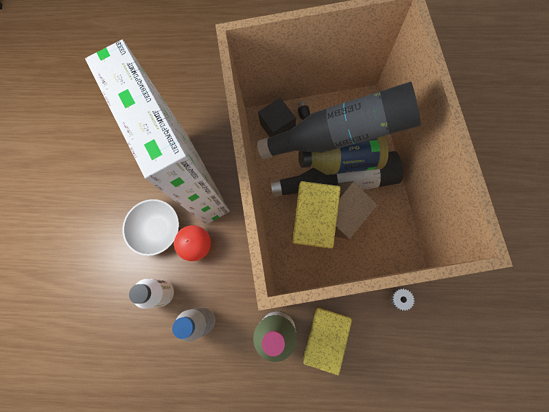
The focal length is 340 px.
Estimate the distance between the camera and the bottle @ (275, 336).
0.448 meters
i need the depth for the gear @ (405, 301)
0.588 meters
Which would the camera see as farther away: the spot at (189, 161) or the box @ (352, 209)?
the box @ (352, 209)
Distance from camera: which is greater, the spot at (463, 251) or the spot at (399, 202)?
the spot at (399, 202)
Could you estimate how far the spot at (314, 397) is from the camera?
0.576 meters
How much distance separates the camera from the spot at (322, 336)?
0.564 meters
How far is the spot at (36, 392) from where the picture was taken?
0.598 meters
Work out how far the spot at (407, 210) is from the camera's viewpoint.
0.639 meters
